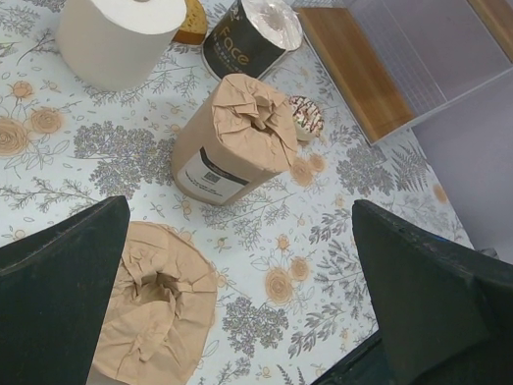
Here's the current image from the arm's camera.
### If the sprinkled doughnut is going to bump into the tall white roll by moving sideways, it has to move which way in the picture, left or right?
left

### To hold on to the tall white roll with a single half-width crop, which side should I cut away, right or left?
right

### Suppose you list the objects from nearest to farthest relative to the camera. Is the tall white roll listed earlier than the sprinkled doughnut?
yes

